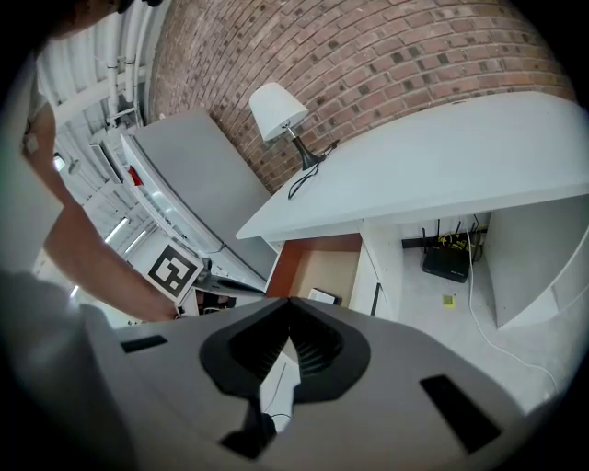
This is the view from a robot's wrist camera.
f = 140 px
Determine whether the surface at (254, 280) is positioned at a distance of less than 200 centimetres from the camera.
yes
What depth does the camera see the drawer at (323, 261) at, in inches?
18.2
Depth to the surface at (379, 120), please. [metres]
0.444
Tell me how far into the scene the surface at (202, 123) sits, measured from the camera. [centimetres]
67.0
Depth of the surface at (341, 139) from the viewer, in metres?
0.588
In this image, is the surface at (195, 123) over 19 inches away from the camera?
yes
